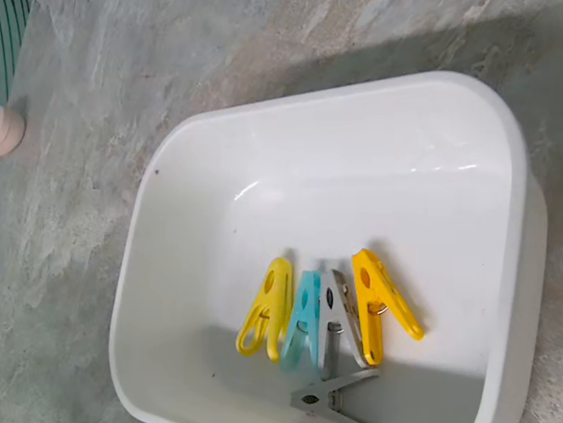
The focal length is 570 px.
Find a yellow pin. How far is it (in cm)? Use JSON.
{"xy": [270, 310], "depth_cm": 33.9}
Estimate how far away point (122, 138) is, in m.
0.498
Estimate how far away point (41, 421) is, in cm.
48.7
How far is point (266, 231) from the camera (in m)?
0.368
